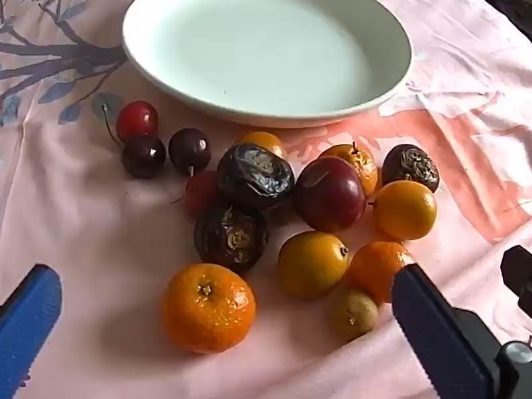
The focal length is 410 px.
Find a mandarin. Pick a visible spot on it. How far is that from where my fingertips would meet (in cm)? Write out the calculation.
Where the fingertips would meet: at (223, 256), depth ≈ 13.1 cm
Mandarin: at (209, 307), depth ≈ 17.3 cm
Forward = object depth - fingertip depth = 17.3 - 13.1 = 4.2 cm
Right of the fingertips ≈ -0.6 cm
Down from the fingertips ≈ 3.5 cm
Total distance = √(forward² + right² + down²) = √(4.2² + (-0.6)² + 3.5²) = 5.5 cm
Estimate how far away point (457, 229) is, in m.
0.236
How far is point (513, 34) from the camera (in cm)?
40.4
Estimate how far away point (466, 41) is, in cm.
39.1
